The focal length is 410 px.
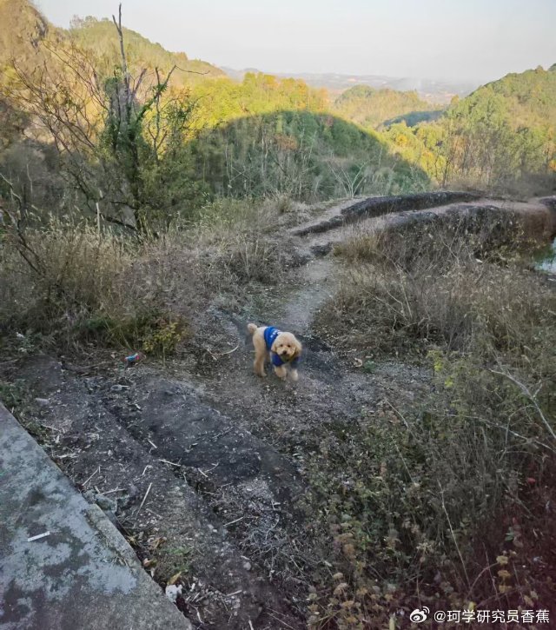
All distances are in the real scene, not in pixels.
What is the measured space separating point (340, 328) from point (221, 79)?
149ft

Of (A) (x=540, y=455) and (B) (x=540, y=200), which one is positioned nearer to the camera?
(A) (x=540, y=455)

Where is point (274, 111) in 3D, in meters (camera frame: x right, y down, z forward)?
(-0.29, -19.09, 38.84)

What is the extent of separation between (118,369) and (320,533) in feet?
6.23

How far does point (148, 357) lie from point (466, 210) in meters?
8.42

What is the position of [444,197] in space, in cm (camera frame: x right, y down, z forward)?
(414, -292, 1028)

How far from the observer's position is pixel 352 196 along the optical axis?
1020 centimetres

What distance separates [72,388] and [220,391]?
1070 mm

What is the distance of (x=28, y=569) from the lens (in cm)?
148

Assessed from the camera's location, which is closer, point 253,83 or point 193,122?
point 193,122

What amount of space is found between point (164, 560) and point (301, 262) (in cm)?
513

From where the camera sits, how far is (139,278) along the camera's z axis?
3666 mm

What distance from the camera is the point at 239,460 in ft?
7.79

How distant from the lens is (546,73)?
155 ft

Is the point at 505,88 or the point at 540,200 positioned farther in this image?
the point at 505,88

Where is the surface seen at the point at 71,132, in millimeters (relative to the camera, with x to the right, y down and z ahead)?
(-3049, -2696, 6113)

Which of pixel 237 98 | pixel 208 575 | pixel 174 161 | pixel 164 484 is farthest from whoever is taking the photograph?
pixel 237 98

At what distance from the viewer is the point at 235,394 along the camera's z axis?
328 cm

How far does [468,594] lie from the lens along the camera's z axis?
138cm

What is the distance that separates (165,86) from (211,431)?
530 cm

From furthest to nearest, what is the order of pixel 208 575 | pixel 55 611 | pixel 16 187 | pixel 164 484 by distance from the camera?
pixel 16 187
pixel 164 484
pixel 208 575
pixel 55 611

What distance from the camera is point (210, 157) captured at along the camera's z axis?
85.4ft

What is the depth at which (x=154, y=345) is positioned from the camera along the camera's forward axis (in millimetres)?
3359
